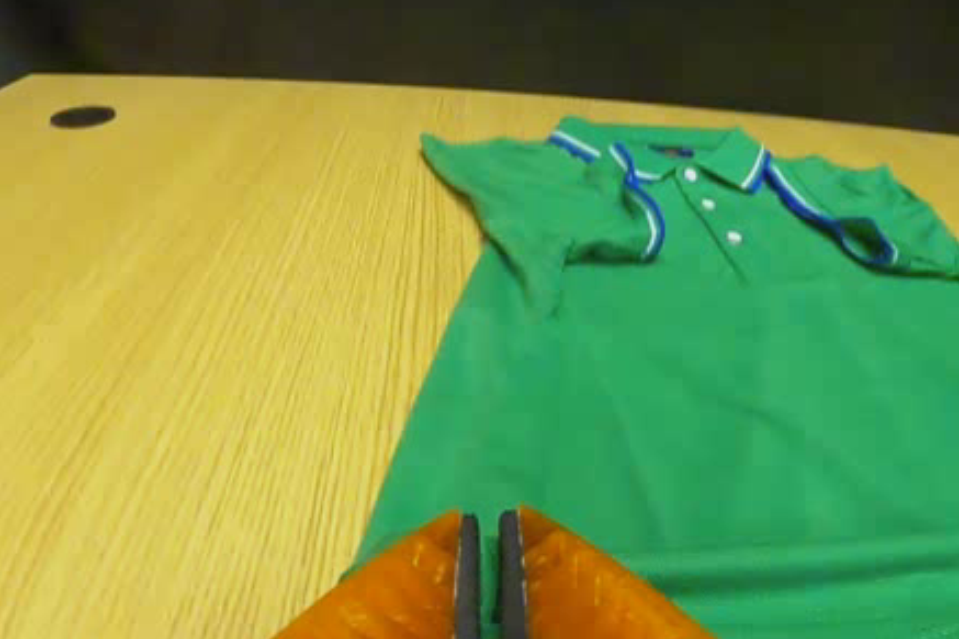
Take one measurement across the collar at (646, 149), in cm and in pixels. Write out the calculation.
True size ≈ 15.5 cm
Edge pixels: (551, 140), (765, 162)
Size in pixels = sqrt((765 - 551)^2 + (162 - 140)^2) = 215 px
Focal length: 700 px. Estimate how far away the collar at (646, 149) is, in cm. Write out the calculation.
Depth = focal length * true size / size in pixels = 700 * 15.5 / 215 = 50.5 cm
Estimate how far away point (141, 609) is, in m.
0.149
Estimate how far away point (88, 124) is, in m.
0.515
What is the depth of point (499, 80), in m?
0.647
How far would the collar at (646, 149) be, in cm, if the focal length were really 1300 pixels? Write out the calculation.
Depth = focal length * true size / size in pixels = 1300 * 15.5 / 215 = 93.7 cm
